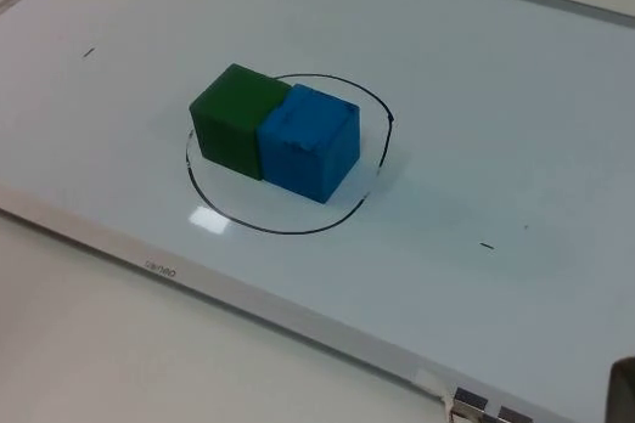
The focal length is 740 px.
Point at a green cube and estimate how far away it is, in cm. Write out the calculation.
Position in the image: (228, 114)
Edge pixels: (218, 163), (251, 71)
Size in the image = √((251 − 218)² + (163 − 71)²) = 98 px
True size ≈ 6.8 cm
Distance = focal length × true size ÷ size in the image = 740 × 6.8 ÷ 98 = 51.3 cm
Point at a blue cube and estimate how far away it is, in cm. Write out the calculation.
Position in the image: (309, 136)
Edge pixels: (289, 190), (327, 95)
Size in the image = √((327 − 289)² + (190 − 95)²) = 102 px
True size ≈ 6.8 cm
Distance = focal length × true size ÷ size in the image = 740 × 6.8 ÷ 102 = 49.3 cm
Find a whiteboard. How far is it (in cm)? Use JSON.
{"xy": [515, 252], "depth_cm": 47.6}
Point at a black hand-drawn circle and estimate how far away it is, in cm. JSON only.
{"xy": [341, 79], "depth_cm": 58.4}
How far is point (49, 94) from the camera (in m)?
0.570
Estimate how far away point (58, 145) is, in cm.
53.4
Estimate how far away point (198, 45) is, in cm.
61.0
